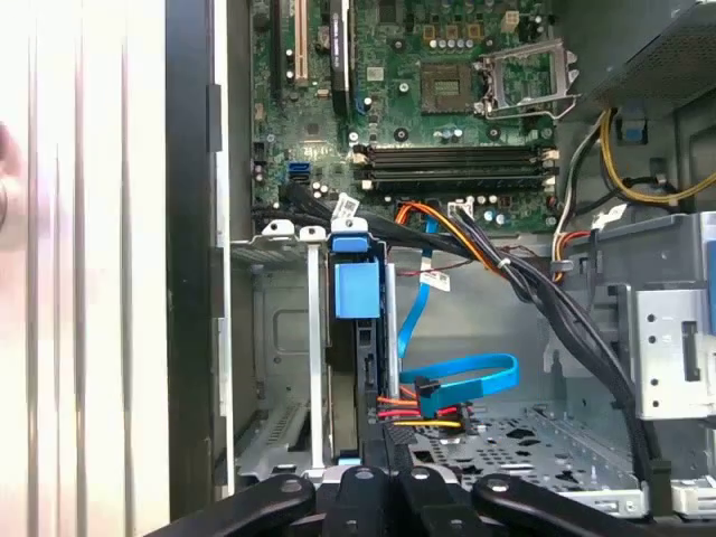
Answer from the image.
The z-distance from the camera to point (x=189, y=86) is 19.9 centimetres.
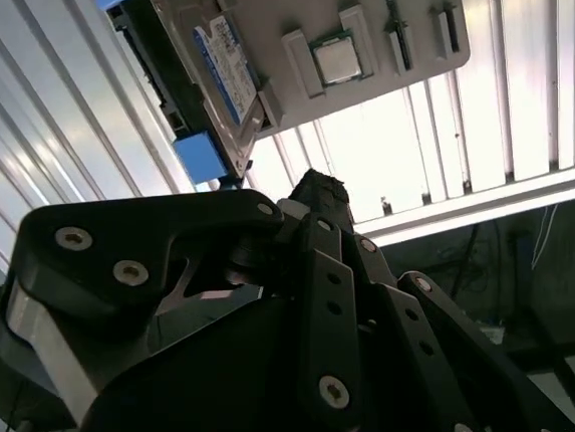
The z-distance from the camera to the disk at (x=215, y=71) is 23.0 centimetres.
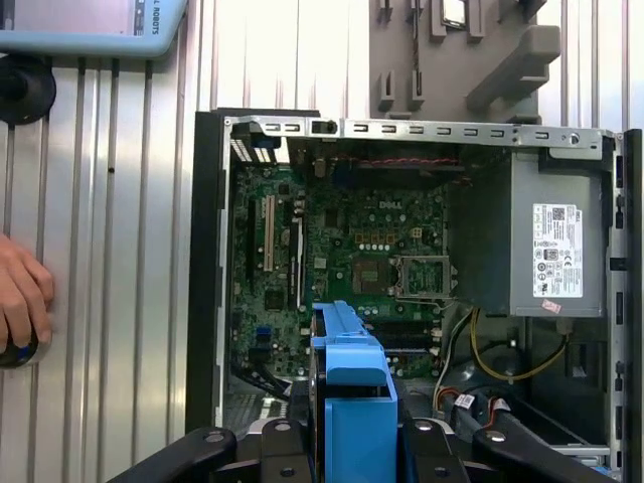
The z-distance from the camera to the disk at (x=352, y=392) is 12.5 centimetres.
